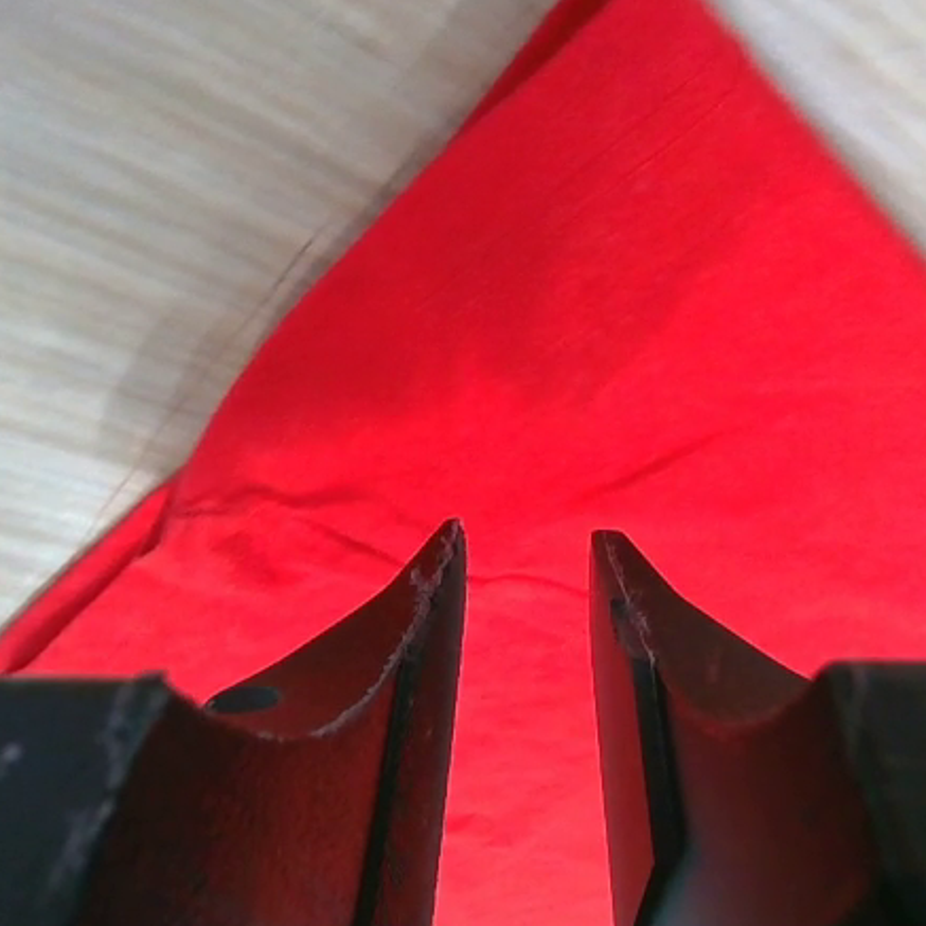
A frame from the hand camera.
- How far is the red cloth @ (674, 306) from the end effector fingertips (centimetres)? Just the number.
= 5.1
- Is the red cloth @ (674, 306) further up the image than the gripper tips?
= yes
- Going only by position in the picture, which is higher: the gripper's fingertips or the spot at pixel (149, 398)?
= the spot at pixel (149, 398)
